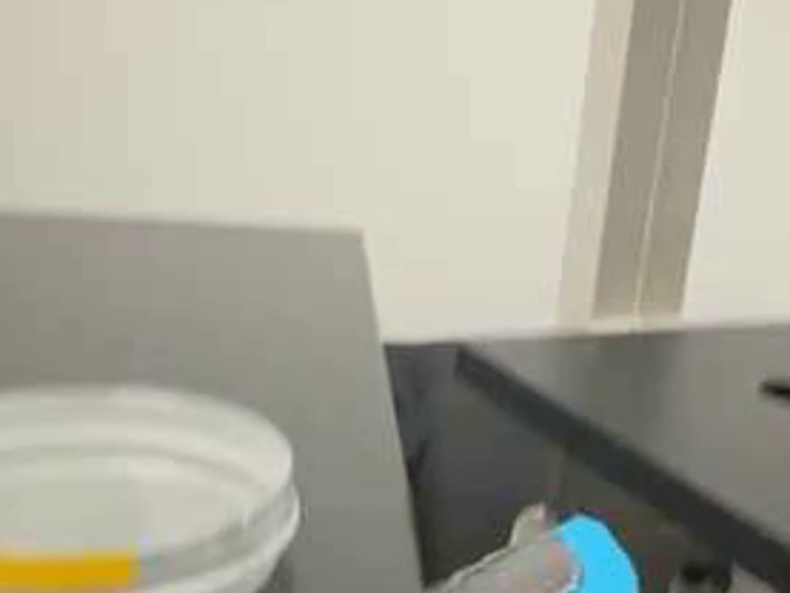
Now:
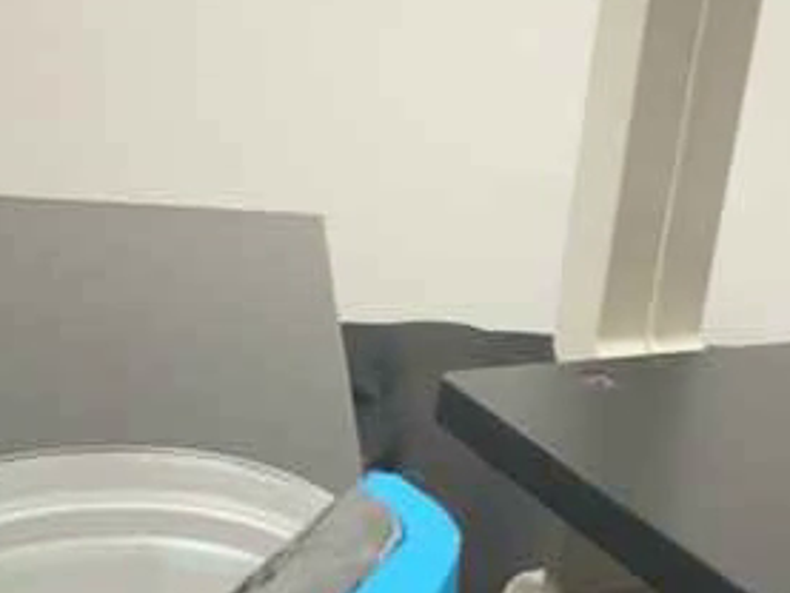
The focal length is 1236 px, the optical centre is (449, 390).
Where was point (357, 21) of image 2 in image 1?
[394, 59]
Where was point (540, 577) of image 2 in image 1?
[543, 509]
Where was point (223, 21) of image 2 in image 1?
[271, 60]
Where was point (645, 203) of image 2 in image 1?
[631, 201]
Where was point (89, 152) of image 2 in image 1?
[148, 181]
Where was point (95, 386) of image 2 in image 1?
[173, 353]
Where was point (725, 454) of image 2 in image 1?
[683, 391]
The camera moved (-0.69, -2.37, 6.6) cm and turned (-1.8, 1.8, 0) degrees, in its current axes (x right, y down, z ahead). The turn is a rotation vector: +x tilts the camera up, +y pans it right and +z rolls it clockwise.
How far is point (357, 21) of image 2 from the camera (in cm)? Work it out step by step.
Match in image 1: (394, 59)
Lens distortion: small
Without the rotation = (394, 59) rotated by (1.8, -1.8, 0) degrees = (354, 16)
Disparity in y = 16 - 21 = -5 px, too small to triangulate
Depth ≈ 92.7 cm
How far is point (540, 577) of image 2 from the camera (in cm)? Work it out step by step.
Match in image 1: (543, 509)
Lens distortion: small
Without the rotation = (543, 509) rotated by (1.8, -1.8, 0) degrees = (504, 470)
Disparity in y = 470 - 577 = -107 px
Pixels from centre = 470 - 390 = 80 px
Depth = (focal length × move down - pixels from centre × move ahead) / disparity = (1236 × (-2.37) - 80 × 6.6) / (-107) = (-2929.32 - 528) / (-107) = -3457.32 / (-107) = 32.3 cm
